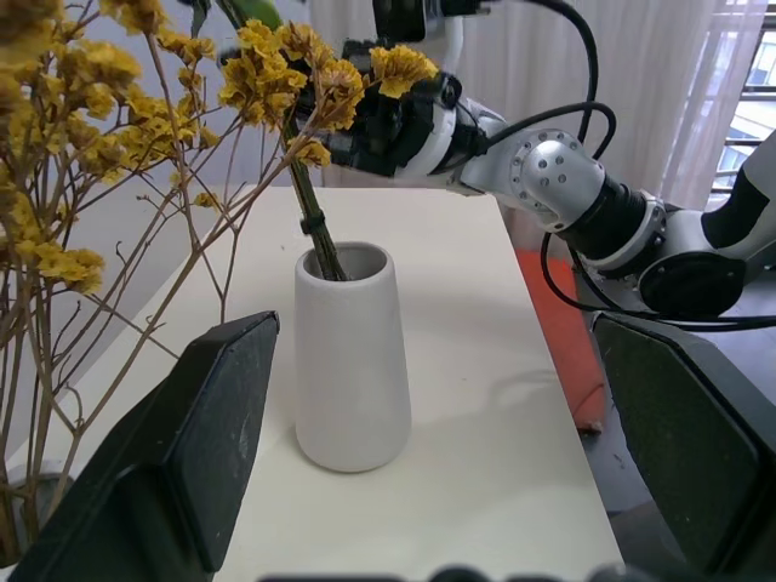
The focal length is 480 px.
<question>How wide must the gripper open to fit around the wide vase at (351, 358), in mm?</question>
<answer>69</answer>
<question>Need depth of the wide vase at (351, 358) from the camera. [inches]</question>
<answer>11.2</answer>
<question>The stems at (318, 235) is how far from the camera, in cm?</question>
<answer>27.4</answer>
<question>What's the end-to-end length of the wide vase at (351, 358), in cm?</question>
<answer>15.2</answer>
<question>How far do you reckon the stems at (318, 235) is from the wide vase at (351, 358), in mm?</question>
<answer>75</answer>
